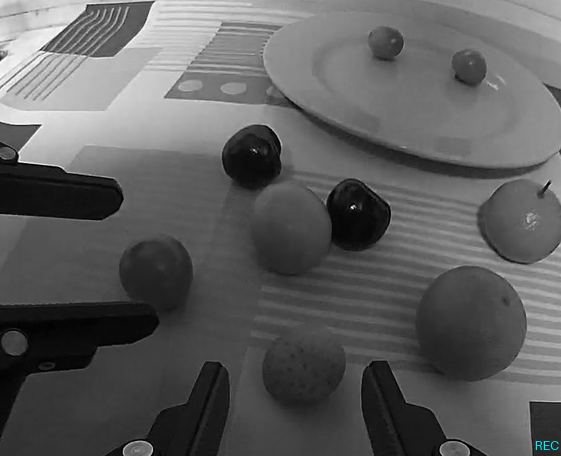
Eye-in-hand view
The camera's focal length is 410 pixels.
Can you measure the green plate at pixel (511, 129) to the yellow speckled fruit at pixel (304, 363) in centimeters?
~20.9cm
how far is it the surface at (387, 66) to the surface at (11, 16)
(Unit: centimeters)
It's about 44.6cm.
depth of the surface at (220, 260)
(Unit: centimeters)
17.0cm.
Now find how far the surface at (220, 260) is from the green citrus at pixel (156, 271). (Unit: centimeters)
3.5cm
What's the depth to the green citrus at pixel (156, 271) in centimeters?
It's 14.0cm away.
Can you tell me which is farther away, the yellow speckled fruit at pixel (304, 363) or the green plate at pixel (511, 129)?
The green plate, by depth.
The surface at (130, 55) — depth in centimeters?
Roughly 30.7cm.
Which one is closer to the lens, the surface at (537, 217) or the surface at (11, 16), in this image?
That would be the surface at (537, 217).
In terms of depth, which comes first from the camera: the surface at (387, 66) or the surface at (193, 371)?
the surface at (193, 371)
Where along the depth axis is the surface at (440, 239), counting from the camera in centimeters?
18.2cm or so.
